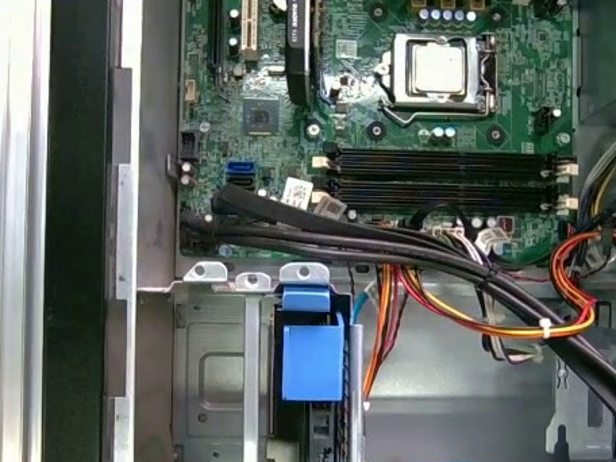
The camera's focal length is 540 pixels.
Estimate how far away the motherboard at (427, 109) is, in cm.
33.8
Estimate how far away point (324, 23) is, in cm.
32.8
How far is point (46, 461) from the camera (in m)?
0.165
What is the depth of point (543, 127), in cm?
32.6
